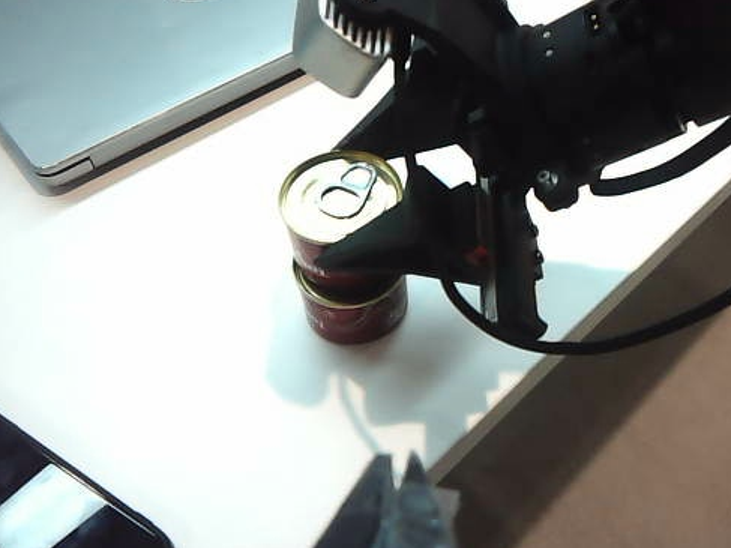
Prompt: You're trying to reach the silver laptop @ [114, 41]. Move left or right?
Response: left

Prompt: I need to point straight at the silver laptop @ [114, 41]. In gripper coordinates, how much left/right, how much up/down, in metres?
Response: left 0.224 m, down 0.043 m

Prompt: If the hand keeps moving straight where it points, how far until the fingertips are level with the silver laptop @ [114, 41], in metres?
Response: 0.383 m

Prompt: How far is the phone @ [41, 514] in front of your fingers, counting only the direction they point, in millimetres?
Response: 110 mm

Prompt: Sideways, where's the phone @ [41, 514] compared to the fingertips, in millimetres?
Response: left 158 mm

